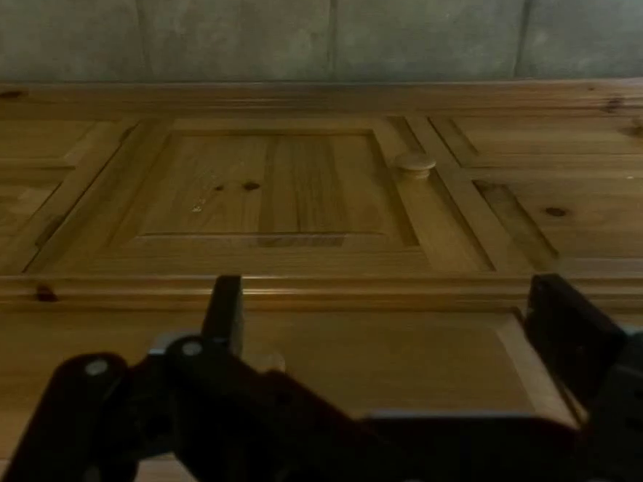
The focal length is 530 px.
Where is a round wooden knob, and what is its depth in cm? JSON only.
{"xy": [416, 164], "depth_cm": 59.5}
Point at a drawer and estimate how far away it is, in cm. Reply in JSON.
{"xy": [383, 360], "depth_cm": 34.2}
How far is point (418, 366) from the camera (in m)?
0.34
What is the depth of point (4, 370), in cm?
33.5
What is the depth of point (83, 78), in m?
0.90
